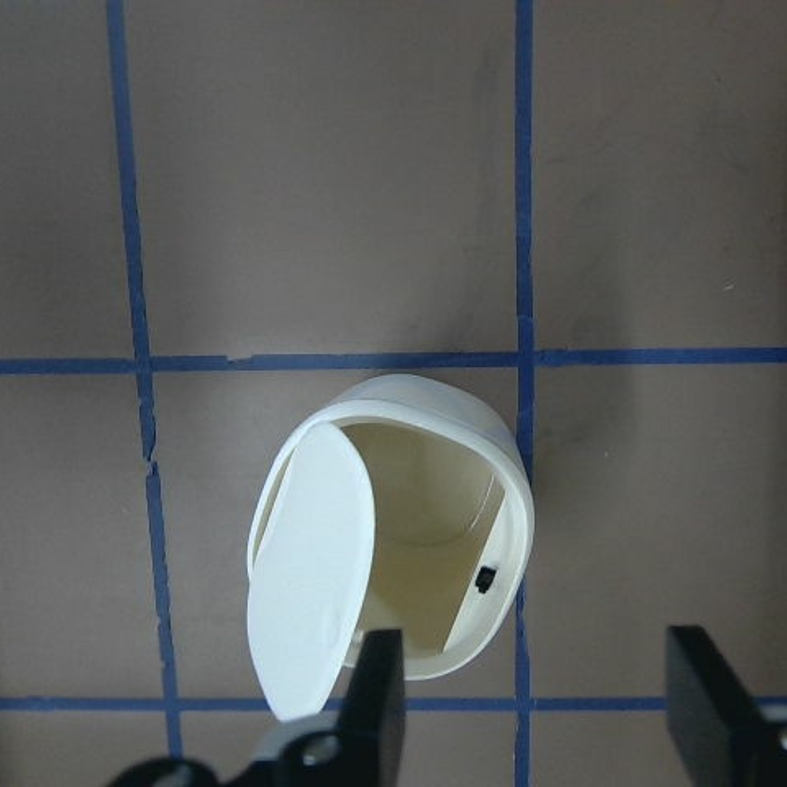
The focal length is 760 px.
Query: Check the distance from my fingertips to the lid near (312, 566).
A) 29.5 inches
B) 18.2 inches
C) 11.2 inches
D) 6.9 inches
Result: D) 6.9 inches
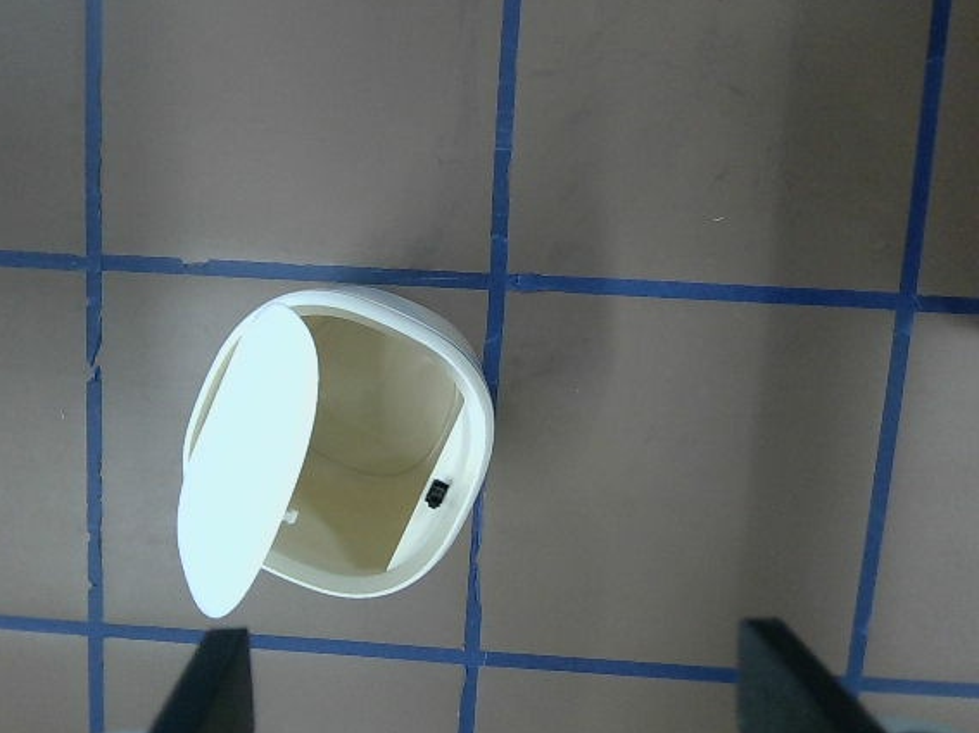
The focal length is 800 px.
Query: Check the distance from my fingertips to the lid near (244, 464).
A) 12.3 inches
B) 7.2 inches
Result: B) 7.2 inches
